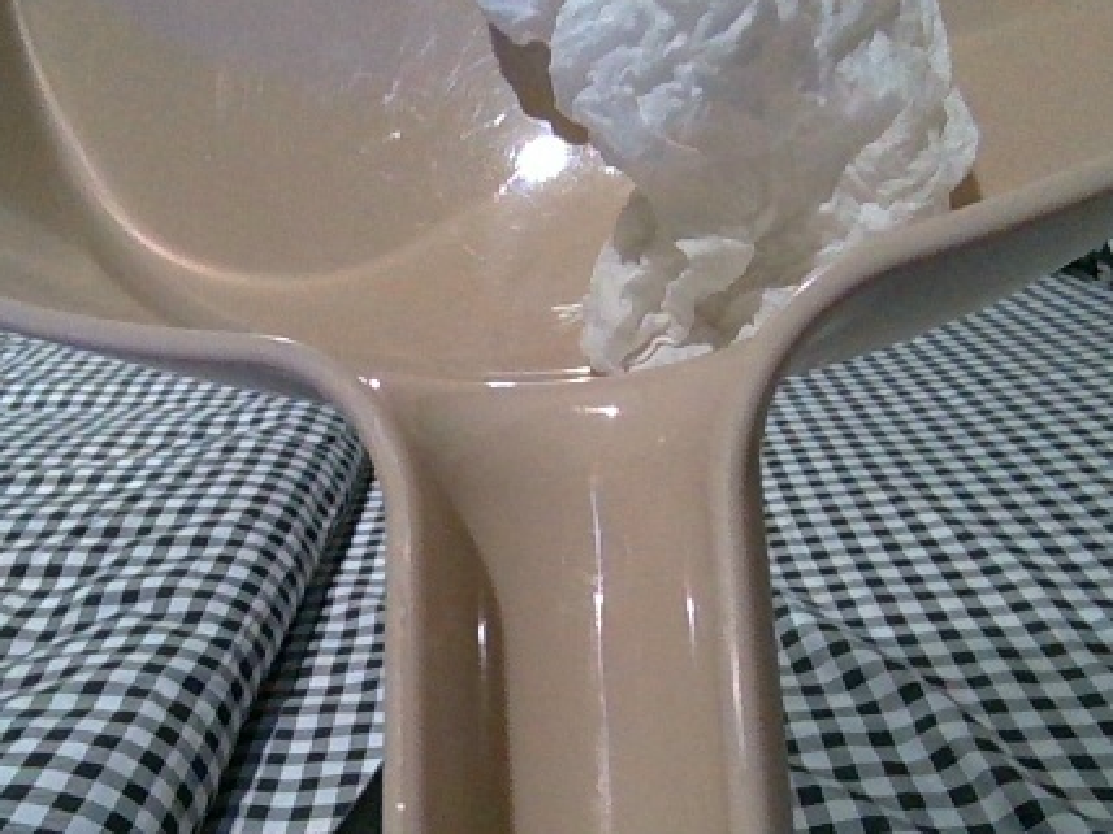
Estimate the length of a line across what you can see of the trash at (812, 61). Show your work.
Physical size ≈ 4.4 cm
Edges: (587, 134), (939, 20)
Size in pixels = √((939 − 587)² + (134 − 20)²) = 370 px
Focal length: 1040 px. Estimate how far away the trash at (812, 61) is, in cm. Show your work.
Distance from the camera = focal length × physical size / size in pixels = 1040 × 4.4 / 370 = 12.4 cm
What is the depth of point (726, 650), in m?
0.077
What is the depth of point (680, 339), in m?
0.132
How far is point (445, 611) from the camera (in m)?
0.084
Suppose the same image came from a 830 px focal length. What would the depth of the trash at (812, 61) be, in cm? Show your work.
Distance from the camera = focal length × physical size / size in pixels = 830 × 4.4 / 370 = 9.9 cm
